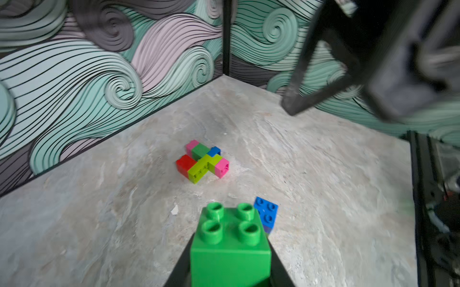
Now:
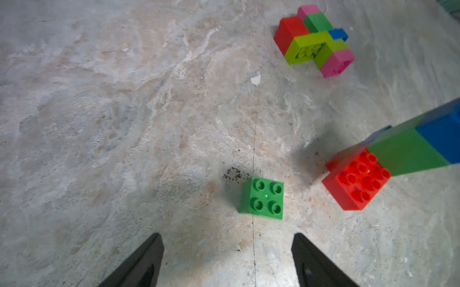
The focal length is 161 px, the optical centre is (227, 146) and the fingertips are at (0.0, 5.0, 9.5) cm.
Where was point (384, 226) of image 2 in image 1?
[294, 264]
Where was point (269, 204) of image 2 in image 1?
out of view
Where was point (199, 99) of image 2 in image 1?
[136, 255]
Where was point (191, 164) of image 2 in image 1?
out of view
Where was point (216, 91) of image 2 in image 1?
[148, 239]
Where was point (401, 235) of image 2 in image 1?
[307, 263]
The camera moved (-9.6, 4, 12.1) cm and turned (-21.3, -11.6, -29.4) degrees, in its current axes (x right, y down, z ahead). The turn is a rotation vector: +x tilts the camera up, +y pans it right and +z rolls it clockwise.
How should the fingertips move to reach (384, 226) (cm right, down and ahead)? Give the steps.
Same point in image 1: (294, 264)
Lens distortion: small
Without the rotation = (294, 264) rotated by (21.3, 11.6, 29.4) degrees = (270, 217)
Parallax in x = 270 − 384 = -114 px
Pixels from centre = 270 − 227 = 43 px
Depth = (focal length × move right − pixels from centre × move ahead) ÷ parallax = (161 × (-9.6) − 43 × 12.1) ÷ (-114) = (-1545.6 − 520.3) ÷ (-114) = -2065.9 ÷ (-114) = 18.1 cm
Right of the camera ≈ 17.8 cm
Down from the camera ≈ 8.5 cm
Offset = (right, down, depth) − fingertips = (17.8, 8.5, 18.1) − (0.0, 5.0, 9.5) = (17.8, 3.5, 8.6) cm
Between the fingers? no
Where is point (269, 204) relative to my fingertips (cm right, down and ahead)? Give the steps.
Same point in image 1: out of view, so can't triangulate
Depth by eye ≈ 14.5 cm
Right of the camera ≈ 3.8 cm
Down from the camera ≈ 4.9 cm
Offset = (right, down, depth) − fingertips = (3.8, 4.9, 14.5) − (0.0, 5.0, 9.5) = (3.8, -0.1, 5.0) cm
Between the fingers? no
